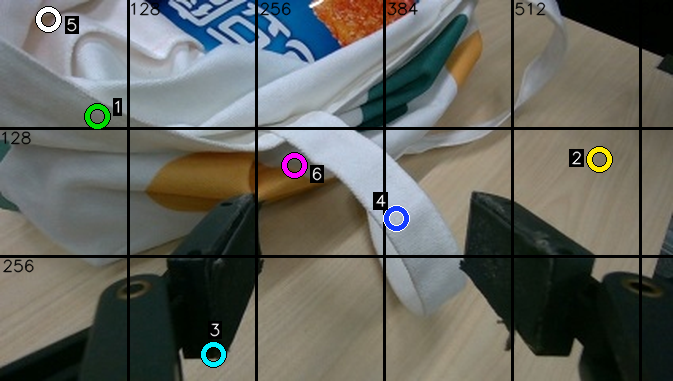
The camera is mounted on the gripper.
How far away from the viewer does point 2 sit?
277 mm

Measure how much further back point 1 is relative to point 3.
44 mm

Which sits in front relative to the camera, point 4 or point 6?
Point 4

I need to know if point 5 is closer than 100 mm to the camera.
Nope

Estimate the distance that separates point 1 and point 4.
109 mm

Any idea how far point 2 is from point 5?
380 mm

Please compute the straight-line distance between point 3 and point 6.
101 mm

